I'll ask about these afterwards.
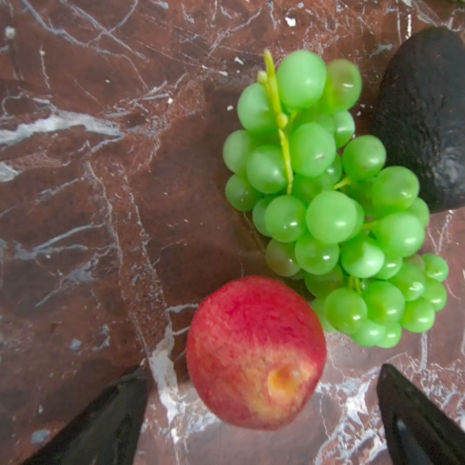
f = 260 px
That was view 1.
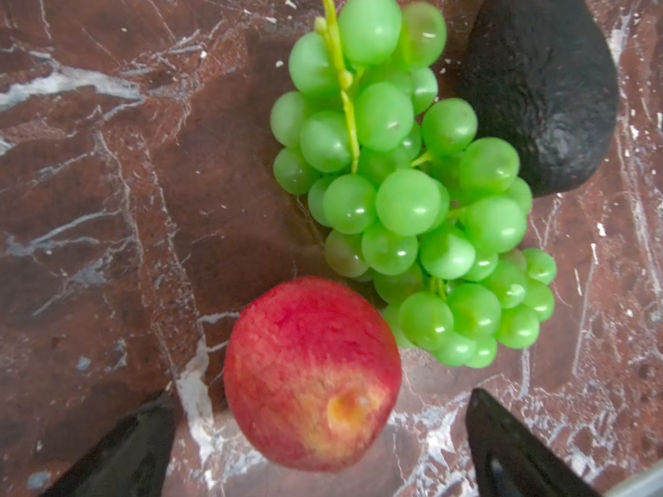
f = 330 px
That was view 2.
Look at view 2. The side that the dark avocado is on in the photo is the right.
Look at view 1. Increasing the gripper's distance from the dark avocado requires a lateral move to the left.
